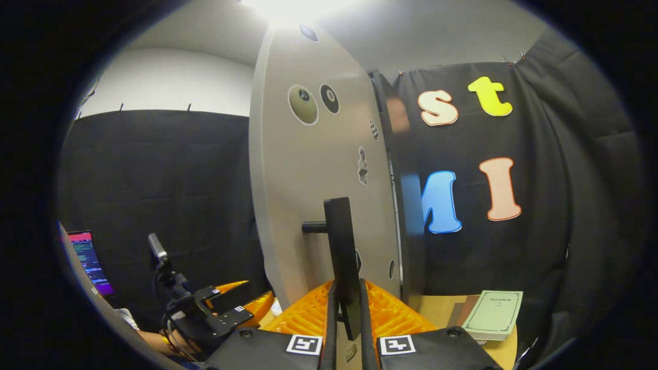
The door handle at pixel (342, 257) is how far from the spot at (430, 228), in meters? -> About 0.843 m, straight-line.
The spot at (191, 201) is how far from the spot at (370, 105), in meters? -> About 0.914 m, straight-line.
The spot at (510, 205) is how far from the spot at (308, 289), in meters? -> About 0.889 m, straight-line.
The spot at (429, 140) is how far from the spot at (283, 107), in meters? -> About 0.822 m, straight-line.
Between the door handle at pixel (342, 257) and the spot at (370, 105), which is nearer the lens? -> The closer one is the door handle at pixel (342, 257).
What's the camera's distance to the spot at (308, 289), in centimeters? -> I'd estimate 12.9 cm.
